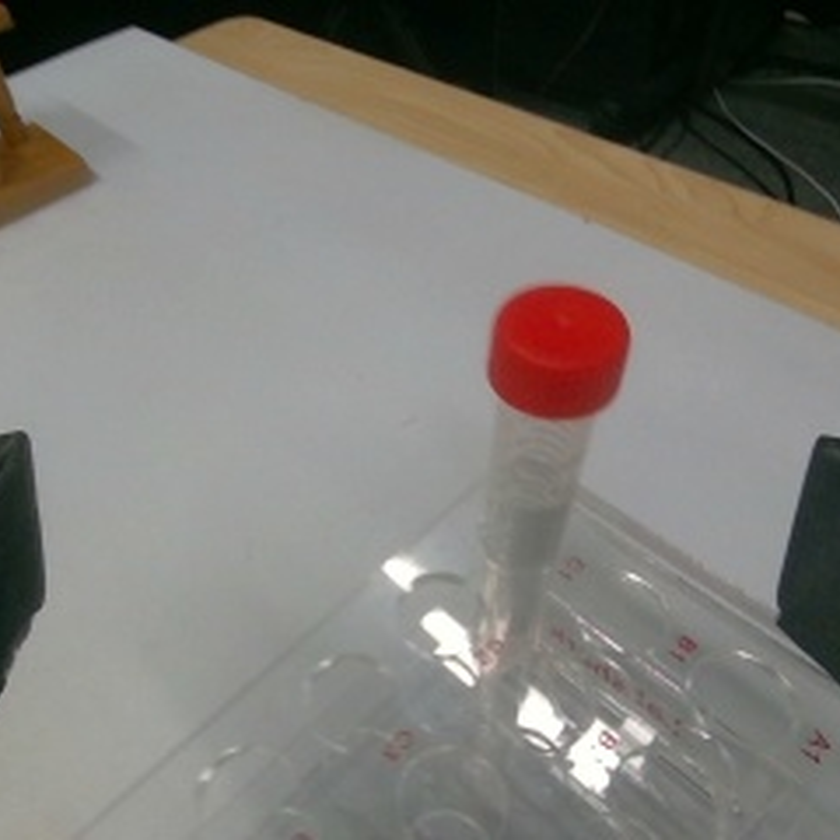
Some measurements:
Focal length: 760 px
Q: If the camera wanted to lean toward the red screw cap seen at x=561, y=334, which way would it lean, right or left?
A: Right
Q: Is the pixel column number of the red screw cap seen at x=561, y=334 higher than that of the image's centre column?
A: Yes
